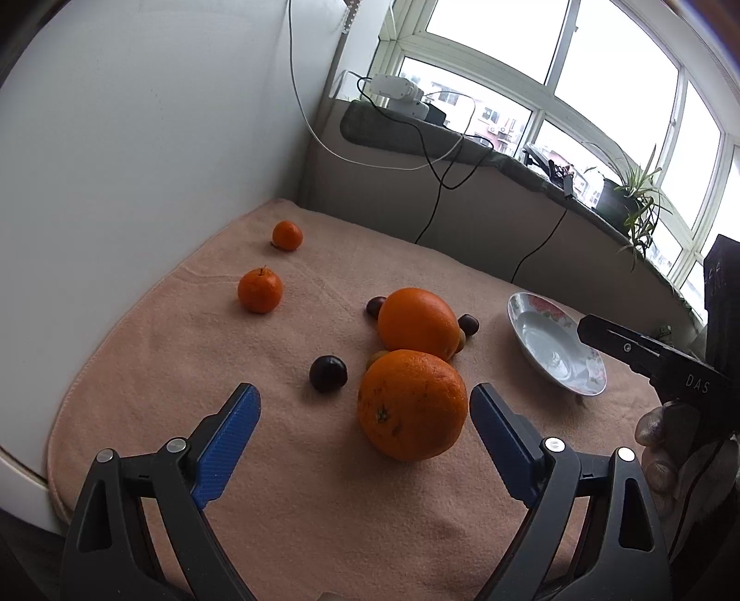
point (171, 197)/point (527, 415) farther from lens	point (527, 415)
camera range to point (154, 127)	0.131 m
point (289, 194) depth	0.501 m
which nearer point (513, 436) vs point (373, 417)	point (513, 436)
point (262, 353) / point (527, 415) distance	0.246 m
